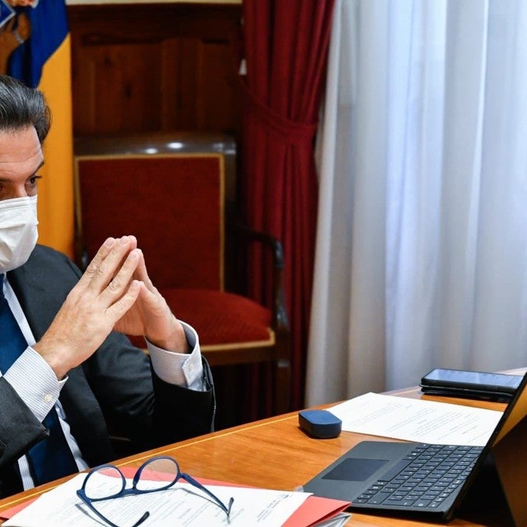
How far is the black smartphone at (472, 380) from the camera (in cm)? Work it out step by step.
Opposite edges: (422, 377), (519, 385)
Physical span across the line of sight: about 17.1 cm
Apparent span = sqrt((519 - 422)^2 + (385 - 377)^2) = 97 px
Focal length: about 1050 px
Depth = focal length * physical span / apparent span = 1050 * 17.1 / 97 = 185.1 cm
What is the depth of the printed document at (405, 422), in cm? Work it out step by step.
Opposite edges: (328, 408), (493, 431)
Physical span across the line of sight: about 26.8 cm
Apparent span = sqrt((493 - 328)^2 + (431 - 408)^2) = 167 px
Depth = focal length * physical span / apparent span = 1050 * 26.8 / 167 = 168.5 cm
